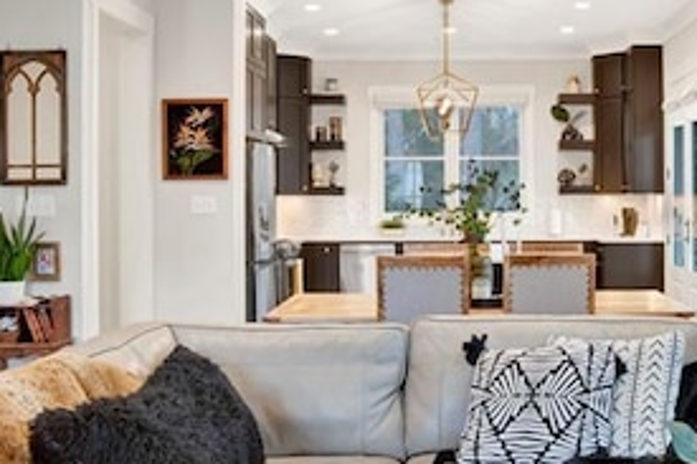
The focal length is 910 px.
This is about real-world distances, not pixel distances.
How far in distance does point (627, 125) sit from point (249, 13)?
4007mm

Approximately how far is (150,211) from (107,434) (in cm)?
414

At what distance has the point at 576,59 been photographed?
366 inches

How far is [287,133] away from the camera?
926 centimetres

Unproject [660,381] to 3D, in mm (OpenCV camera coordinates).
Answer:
(972, 466, 2756)

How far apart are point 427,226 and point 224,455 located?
7.02 meters

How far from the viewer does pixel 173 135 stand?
6064 millimetres

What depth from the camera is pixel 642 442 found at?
2.70 metres

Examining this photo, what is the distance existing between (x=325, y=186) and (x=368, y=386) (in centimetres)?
666

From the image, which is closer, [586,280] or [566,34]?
[586,280]

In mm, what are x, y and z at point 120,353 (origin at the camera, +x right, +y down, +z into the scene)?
(-650, 350, 2787)

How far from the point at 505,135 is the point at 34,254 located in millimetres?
5758

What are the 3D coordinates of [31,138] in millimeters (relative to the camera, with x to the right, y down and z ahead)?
(-1632, -499, 5022)

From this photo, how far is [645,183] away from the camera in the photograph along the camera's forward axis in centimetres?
856

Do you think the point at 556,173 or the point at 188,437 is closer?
the point at 188,437

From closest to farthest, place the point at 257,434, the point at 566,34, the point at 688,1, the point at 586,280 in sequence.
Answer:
1. the point at 257,434
2. the point at 586,280
3. the point at 688,1
4. the point at 566,34

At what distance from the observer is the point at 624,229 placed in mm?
8974

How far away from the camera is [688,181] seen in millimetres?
7344

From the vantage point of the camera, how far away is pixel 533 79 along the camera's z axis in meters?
9.40

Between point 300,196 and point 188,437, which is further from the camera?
point 300,196

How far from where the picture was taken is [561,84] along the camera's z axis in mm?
9339

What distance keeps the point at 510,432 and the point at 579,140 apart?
22.6 feet

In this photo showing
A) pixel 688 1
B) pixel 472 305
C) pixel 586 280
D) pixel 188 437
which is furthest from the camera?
pixel 688 1
